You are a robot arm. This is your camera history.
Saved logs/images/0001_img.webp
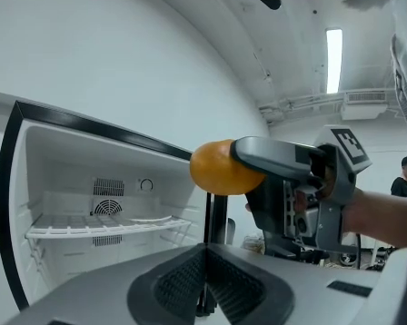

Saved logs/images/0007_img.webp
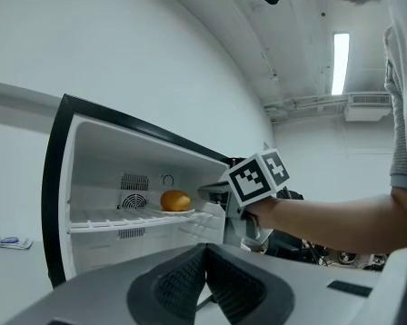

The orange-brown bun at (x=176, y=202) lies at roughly 34.1 cm from the camera.
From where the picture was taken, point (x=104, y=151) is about 27.8 cm away.
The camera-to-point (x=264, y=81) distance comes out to 232.3 cm.
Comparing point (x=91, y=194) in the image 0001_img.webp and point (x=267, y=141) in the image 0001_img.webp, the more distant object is point (x=91, y=194) in the image 0001_img.webp.
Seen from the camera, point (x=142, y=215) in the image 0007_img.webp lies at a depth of 29.6 cm.
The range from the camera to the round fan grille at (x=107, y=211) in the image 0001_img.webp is 32.0 cm.
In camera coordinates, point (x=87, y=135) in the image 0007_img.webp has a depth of 17.8 cm.
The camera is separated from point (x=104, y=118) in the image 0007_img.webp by 16.0 cm.
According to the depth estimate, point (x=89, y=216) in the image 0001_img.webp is 27.7 cm from the camera.
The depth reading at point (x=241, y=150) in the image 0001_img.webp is 11.8 cm.
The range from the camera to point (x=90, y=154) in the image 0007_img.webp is 29.1 cm.
